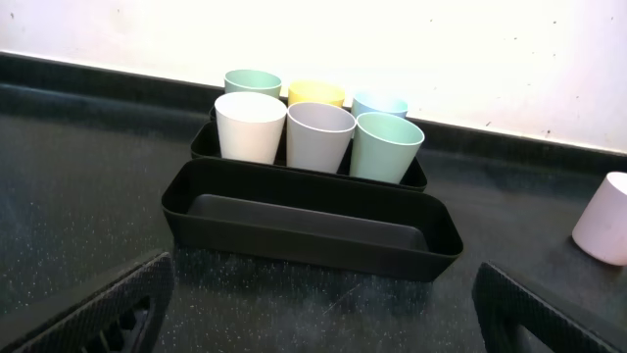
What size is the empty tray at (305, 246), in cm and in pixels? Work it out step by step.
True size ~ 26.6 cm
Edge pixels: (163, 196), (460, 240)
Size in pixels = sqrt((460 - 163)**2 + (240 - 196)**2) = 300 px
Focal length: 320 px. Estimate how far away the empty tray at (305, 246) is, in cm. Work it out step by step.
Depth = focal length * true size / size in pixels = 320 * 26.6 / 300 = 28.4 cm
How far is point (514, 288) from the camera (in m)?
0.080
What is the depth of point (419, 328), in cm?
25.0
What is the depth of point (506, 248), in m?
0.349
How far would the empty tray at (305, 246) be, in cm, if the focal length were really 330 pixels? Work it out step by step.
Depth = focal length * true size / size in pixels = 330 * 26.6 / 300 = 29.3 cm
